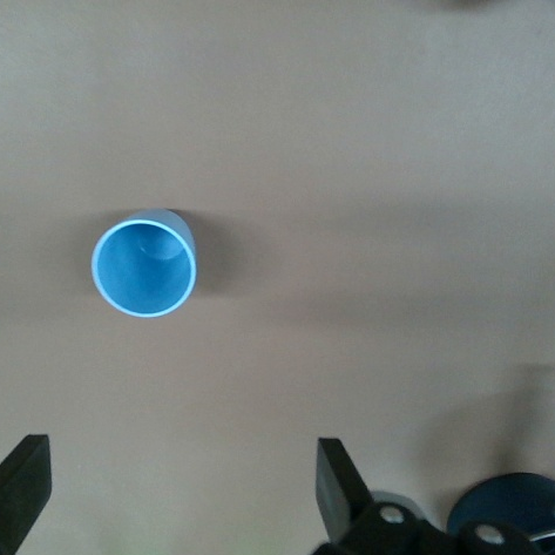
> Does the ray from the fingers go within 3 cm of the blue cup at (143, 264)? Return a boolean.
False
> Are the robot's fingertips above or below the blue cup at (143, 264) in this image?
Below.
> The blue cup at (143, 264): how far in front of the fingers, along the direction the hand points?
11.1 in.
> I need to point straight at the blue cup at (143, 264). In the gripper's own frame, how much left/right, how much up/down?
Left: 2.3 in, up: 1.8 in.
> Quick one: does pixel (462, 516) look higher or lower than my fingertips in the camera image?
Lower.
